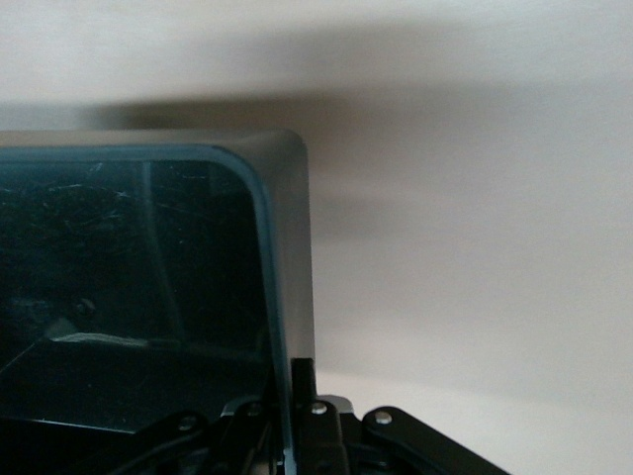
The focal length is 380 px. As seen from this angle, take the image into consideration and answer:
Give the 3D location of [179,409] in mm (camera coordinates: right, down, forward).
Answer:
(-87, 106, 238)

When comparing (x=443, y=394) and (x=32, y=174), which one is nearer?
(x=32, y=174)

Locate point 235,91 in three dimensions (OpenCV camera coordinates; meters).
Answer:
(-0.054, -0.096, 0.247)

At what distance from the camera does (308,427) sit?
0.11 m

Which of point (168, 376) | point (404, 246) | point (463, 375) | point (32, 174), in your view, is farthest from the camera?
point (463, 375)

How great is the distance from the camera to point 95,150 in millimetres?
110

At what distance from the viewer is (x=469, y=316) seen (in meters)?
0.30

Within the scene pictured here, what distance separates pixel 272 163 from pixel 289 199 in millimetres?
18

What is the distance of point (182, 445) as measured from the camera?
0.10 meters

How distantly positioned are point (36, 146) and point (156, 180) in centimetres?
8.5

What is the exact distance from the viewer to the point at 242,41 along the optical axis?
9.12 inches

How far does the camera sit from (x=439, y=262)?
280 millimetres

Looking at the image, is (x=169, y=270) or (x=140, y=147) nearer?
(x=140, y=147)

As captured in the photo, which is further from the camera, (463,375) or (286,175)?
(463,375)

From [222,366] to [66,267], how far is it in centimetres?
11.2

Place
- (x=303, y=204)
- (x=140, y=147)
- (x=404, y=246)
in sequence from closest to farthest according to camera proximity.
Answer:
1. (x=140, y=147)
2. (x=303, y=204)
3. (x=404, y=246)

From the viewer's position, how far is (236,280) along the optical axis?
23.7cm

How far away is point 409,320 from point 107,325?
22.0cm

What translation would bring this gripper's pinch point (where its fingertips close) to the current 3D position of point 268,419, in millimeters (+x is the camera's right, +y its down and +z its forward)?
(-4, -6, -49)

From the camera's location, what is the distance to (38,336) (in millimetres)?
254

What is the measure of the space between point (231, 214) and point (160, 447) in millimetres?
126

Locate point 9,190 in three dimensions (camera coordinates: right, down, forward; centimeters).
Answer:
(-16.7, -2.6, 20.5)

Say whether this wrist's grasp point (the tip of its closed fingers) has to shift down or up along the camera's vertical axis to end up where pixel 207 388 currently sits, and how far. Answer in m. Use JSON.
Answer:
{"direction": "down", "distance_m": 0.035}

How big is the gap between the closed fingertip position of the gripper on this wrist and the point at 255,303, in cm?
8.3

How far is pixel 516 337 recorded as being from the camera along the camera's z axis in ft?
0.98

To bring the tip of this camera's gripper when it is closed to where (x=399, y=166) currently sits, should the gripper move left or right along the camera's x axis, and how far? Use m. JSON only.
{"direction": "right", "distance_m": 0.063}

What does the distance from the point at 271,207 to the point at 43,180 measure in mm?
176
